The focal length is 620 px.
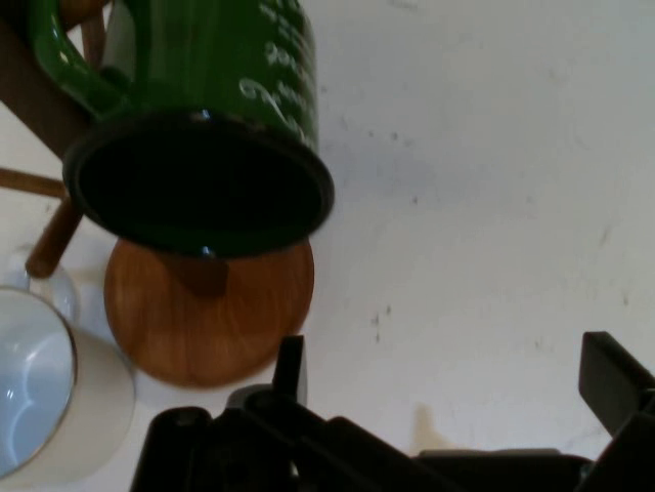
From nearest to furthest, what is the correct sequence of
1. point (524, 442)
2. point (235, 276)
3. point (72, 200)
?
point (72, 200), point (524, 442), point (235, 276)

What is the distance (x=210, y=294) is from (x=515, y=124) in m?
0.255

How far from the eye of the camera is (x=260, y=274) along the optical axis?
0.418 m

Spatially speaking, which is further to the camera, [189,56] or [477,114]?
[477,114]

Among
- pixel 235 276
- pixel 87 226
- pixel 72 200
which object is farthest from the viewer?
pixel 87 226

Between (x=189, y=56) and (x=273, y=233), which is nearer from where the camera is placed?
(x=189, y=56)

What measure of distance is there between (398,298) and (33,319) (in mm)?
241

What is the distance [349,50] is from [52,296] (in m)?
0.291

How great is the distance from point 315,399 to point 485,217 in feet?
0.565

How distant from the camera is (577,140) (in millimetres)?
453

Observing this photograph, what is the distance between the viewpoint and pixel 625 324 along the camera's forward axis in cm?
40.1

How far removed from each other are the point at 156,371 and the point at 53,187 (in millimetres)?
154

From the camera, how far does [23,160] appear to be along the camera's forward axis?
1.627 feet

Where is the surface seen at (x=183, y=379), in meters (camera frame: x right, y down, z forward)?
(-0.093, 0.087, 0.402)

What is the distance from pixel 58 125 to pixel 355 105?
0.966 feet

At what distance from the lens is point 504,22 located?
498mm

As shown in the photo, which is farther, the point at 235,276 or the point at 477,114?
the point at 477,114

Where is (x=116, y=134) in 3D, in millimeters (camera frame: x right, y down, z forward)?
(-63, -33, 185)

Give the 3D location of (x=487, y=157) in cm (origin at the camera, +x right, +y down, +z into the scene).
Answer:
(11.7, -6.5, 45.5)

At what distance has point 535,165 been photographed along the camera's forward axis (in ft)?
1.473

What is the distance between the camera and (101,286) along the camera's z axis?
0.448 m

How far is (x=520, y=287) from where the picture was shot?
0.417 metres

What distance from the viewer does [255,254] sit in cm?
23.9
